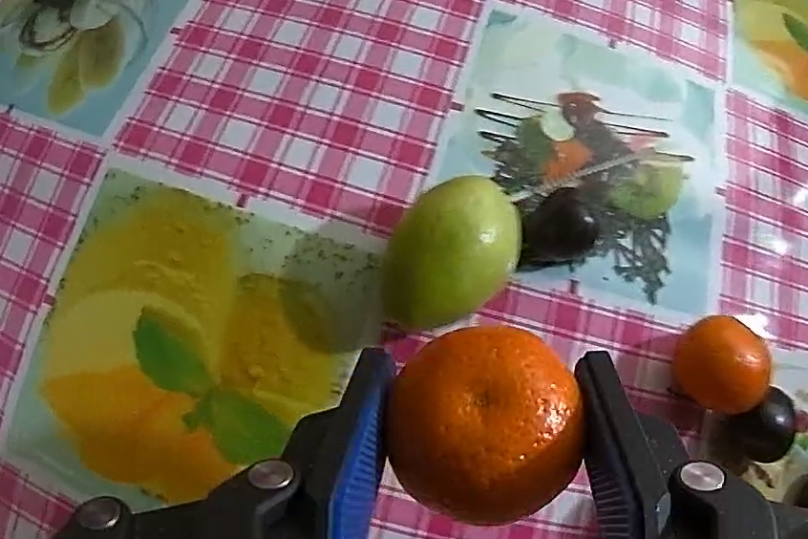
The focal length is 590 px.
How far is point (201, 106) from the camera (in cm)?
21.2
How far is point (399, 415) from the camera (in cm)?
9.9
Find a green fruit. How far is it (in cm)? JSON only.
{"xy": [455, 246], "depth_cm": 17.3}
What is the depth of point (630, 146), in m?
0.242
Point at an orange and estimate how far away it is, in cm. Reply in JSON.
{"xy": [486, 419], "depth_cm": 9.5}
